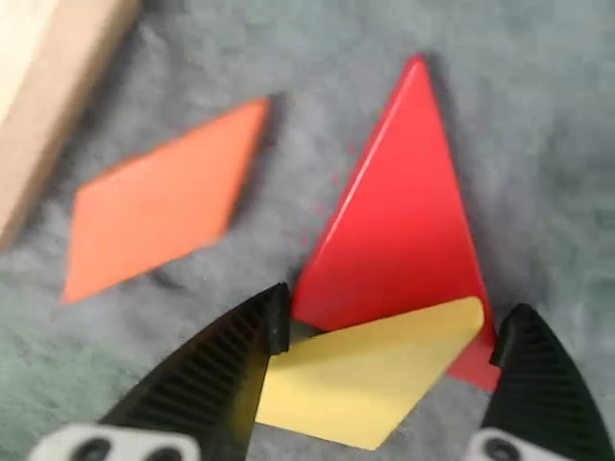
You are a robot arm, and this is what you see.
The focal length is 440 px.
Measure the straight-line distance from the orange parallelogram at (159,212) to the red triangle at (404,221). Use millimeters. Approximately 61mm.
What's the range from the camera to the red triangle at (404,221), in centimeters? Approximately 11.0cm.
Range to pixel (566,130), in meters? Approximately 0.102m.
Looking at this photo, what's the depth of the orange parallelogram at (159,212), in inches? Approximately 4.3in.
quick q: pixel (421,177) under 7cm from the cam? No.
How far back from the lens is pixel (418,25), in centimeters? Approximately 9.4cm.
